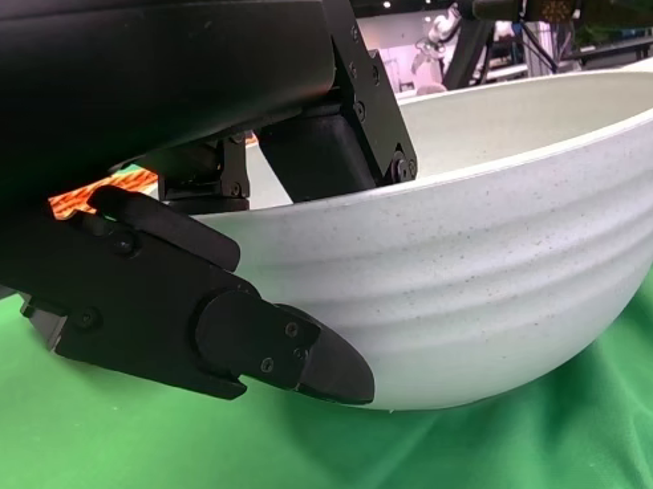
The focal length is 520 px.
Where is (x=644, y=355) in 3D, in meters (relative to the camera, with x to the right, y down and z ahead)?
(0.116, 0.041, 0.185)

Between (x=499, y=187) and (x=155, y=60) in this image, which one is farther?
(x=499, y=187)

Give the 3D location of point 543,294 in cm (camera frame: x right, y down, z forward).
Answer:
(5.1, 1.2, 12.0)

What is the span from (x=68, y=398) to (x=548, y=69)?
9.162ft

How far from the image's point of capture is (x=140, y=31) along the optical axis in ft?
0.202

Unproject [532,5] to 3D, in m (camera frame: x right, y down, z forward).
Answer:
(0.148, -0.171, 0.361)

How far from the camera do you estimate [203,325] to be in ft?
0.295

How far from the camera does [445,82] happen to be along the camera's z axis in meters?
2.047

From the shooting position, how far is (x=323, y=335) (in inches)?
4.26

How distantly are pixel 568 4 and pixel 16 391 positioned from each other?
0.417 m

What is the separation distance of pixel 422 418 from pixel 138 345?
0.124 metres

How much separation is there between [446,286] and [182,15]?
0.077 metres

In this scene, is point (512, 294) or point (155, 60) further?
point (512, 294)

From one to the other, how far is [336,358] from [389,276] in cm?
2.1

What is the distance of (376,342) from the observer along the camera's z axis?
12.6 centimetres

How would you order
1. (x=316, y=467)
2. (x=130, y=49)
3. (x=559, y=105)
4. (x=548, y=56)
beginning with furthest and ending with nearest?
(x=548, y=56) → (x=559, y=105) → (x=316, y=467) → (x=130, y=49)

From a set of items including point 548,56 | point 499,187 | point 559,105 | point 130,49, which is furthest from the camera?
point 548,56

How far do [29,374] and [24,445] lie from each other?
82 mm

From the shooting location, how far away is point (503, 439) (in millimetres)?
162

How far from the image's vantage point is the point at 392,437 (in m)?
0.176

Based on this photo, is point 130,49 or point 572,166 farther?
point 572,166

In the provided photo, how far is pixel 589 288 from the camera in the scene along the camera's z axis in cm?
12.6

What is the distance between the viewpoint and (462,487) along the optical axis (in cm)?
14.9
